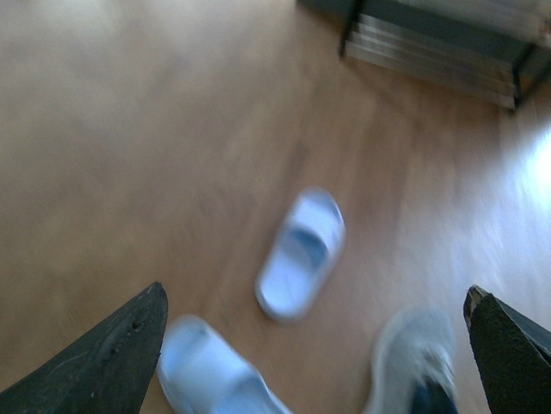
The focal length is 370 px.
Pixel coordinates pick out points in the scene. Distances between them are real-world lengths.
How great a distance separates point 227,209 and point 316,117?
1.040 ft

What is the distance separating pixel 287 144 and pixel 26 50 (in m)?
0.673

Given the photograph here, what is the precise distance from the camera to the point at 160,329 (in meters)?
0.099

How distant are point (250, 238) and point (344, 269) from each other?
0.545 feet

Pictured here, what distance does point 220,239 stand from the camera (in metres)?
0.620

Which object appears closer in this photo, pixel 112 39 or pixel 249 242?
pixel 249 242

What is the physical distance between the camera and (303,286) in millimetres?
568

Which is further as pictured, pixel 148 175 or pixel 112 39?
pixel 112 39

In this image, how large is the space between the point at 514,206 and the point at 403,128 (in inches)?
10.94

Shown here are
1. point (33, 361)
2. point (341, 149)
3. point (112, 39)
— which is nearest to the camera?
point (33, 361)

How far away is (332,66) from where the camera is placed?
95.1 cm

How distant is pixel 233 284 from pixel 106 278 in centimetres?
19.4

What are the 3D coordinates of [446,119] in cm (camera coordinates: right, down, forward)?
(40.5, -20.7, 86.7)

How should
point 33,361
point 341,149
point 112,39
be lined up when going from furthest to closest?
point 112,39
point 341,149
point 33,361

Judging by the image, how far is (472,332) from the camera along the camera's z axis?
9.5 cm

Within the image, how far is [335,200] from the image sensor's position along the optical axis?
687mm

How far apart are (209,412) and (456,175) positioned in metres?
0.637

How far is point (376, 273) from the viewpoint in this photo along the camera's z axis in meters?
0.606

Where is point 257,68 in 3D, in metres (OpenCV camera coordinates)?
(-0.044, -0.341, 0.915)

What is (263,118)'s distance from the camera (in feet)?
2.633

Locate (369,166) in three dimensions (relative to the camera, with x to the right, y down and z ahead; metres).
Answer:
(0.190, -0.082, 0.746)

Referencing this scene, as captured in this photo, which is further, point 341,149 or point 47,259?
point 341,149

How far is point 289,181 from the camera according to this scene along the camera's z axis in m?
0.701
